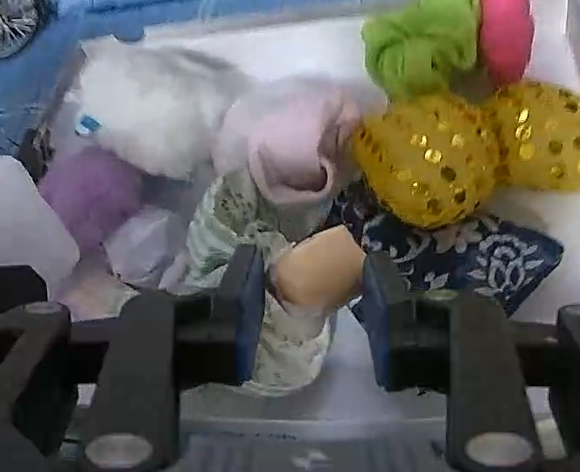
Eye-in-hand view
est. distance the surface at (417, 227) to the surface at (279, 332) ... 67 millimeters
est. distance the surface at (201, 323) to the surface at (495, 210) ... 202 millimeters
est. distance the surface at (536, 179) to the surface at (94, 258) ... 204 millimeters
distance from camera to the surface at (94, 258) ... 307 millimeters
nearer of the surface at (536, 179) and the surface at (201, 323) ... the surface at (201, 323)
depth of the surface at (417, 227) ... 249 millimeters
